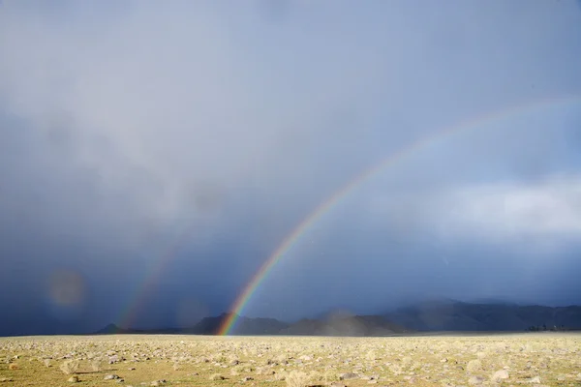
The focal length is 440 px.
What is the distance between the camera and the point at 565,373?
71.1ft

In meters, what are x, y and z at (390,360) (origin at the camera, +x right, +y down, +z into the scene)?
(6.87, 11.45, 30.08)

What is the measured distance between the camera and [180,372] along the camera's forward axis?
2431cm

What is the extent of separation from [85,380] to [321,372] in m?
11.9

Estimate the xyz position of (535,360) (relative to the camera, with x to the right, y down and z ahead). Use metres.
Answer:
(15.74, 10.75, 28.25)

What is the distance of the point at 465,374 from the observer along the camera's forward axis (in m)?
21.8

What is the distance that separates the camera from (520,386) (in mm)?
18375

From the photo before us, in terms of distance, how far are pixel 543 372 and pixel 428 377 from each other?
640cm

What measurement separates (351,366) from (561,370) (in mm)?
11254

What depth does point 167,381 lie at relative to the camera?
21094 millimetres

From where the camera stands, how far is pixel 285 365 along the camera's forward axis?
27.1 meters

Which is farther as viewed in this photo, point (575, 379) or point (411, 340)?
point (411, 340)

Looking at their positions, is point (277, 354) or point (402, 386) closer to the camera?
point (402, 386)

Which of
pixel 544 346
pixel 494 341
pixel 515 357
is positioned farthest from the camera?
pixel 494 341

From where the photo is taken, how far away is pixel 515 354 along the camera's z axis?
33.1m

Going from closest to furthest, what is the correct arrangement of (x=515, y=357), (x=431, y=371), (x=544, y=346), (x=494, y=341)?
(x=431, y=371) → (x=515, y=357) → (x=544, y=346) → (x=494, y=341)

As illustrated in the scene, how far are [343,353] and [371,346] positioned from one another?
11.3 m

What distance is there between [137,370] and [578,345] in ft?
139

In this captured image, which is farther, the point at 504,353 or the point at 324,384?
the point at 504,353

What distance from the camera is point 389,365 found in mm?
26641

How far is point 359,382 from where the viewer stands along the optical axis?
20.2m

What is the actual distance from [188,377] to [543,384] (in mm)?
16454

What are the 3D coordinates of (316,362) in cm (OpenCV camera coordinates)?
(167, 1098, 2852)
